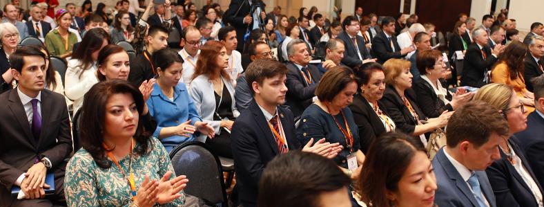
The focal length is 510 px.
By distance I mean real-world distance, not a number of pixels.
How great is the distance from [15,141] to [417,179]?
2.18 m

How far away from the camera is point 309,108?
3315 mm

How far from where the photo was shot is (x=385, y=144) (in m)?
1.94

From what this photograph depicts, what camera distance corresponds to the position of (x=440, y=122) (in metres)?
4.08

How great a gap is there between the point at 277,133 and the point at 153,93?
110 centimetres

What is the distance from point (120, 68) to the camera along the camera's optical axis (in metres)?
3.64

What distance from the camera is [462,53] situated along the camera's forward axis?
8803 millimetres

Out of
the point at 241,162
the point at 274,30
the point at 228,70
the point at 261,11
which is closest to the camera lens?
the point at 241,162

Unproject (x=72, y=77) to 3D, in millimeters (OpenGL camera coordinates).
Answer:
(-1609, 212, -4099)

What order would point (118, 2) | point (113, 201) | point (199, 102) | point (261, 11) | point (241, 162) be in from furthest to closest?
1. point (118, 2)
2. point (261, 11)
3. point (199, 102)
4. point (241, 162)
5. point (113, 201)

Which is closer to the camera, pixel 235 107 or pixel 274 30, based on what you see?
pixel 235 107

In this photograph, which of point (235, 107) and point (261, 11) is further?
point (261, 11)

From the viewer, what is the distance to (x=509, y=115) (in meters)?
3.03

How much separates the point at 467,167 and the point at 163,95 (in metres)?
2.13

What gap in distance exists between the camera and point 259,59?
320cm

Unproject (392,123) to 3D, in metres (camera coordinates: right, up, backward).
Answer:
(0.96, -0.16, -4.04)

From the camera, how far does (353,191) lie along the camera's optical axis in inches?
114

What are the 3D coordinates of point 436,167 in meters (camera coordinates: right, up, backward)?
(0.78, -0.30, -2.42)

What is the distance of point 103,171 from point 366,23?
8.56 meters

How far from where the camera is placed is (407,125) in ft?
13.6

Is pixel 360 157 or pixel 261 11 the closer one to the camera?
pixel 360 157

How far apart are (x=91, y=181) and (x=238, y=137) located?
91 centimetres

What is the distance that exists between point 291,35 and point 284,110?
721 cm
